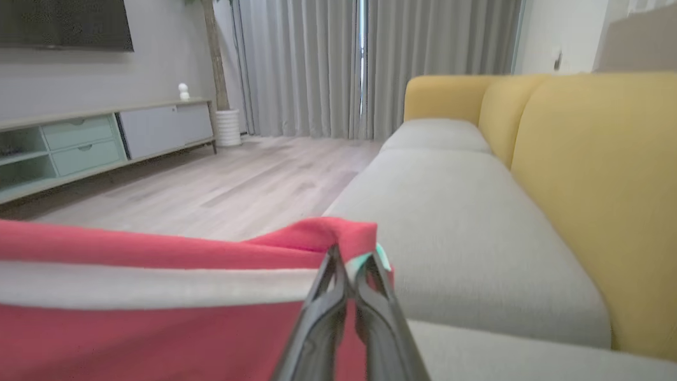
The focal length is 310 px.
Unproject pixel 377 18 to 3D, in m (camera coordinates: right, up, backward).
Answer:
(0.391, 1.711, -3.311)

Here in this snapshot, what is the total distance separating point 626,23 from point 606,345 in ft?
4.242

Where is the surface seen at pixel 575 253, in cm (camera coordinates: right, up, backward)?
(51.4, -13.6, -64.6)

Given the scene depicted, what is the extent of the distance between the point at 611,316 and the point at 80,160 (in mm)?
2445

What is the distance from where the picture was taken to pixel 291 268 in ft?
0.327

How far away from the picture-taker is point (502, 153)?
1456 mm

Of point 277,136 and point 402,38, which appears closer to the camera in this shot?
point 402,38

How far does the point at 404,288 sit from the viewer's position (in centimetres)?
51.0

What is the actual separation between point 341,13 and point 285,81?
3.058 ft

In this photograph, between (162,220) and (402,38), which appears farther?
(402,38)

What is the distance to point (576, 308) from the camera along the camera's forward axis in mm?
457

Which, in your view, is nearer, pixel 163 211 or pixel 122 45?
pixel 163 211

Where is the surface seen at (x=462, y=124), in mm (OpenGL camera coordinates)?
(829, 439, -2136)

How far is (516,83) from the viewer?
156.0 cm

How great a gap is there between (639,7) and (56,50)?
10.024ft

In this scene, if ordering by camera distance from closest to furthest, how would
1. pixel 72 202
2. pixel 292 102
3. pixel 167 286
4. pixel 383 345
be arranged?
1. pixel 383 345
2. pixel 167 286
3. pixel 72 202
4. pixel 292 102

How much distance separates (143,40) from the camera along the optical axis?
2640 millimetres

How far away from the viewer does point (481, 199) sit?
81.9cm

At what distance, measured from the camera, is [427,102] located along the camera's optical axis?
2592 millimetres

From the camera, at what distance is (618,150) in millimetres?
571

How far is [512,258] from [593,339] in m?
0.173

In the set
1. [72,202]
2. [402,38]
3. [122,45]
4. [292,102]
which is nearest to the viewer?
[72,202]

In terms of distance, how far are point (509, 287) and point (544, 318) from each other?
2.64 inches
